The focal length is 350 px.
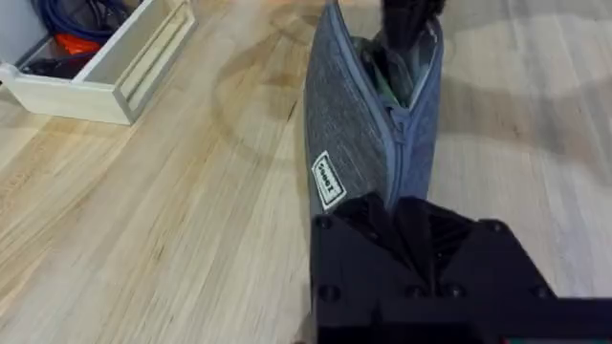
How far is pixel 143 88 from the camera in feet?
1.148

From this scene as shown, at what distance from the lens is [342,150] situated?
232 mm

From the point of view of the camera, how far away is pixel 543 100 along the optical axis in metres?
0.345

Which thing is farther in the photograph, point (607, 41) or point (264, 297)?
point (607, 41)

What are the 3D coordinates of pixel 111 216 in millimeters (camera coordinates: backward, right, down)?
(-274, -151, 32)

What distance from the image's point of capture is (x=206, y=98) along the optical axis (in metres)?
0.354

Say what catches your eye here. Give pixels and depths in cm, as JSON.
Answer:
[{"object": "bag", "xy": [349, 124], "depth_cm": 22.9}]

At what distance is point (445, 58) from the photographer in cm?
38.9

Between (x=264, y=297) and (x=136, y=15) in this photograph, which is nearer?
(x=264, y=297)

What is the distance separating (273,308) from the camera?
231mm

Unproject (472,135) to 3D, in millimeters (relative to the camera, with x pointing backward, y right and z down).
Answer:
(-320, 156, -37)

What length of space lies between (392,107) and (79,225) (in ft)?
0.816

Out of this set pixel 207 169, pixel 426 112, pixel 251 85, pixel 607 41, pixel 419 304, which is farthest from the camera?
pixel 607 41

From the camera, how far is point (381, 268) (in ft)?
0.366

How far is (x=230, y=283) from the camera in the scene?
24.1cm

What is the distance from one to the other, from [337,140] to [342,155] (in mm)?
11

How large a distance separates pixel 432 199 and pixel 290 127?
0.142m

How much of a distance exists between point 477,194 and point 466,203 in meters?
0.014
